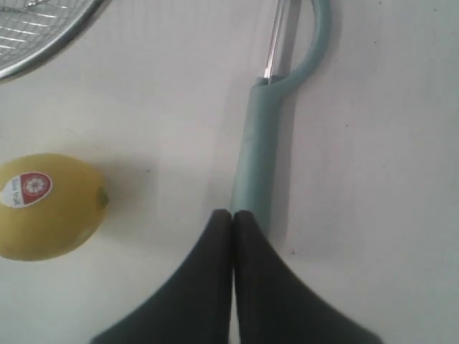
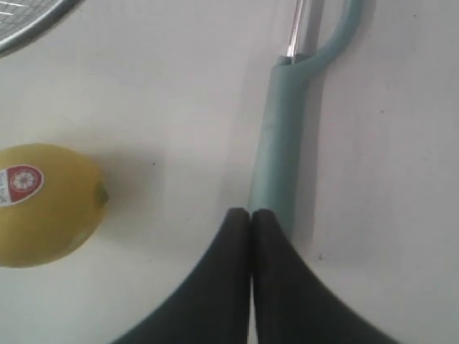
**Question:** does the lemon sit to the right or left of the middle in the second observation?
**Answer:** left

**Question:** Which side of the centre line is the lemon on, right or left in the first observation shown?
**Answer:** left

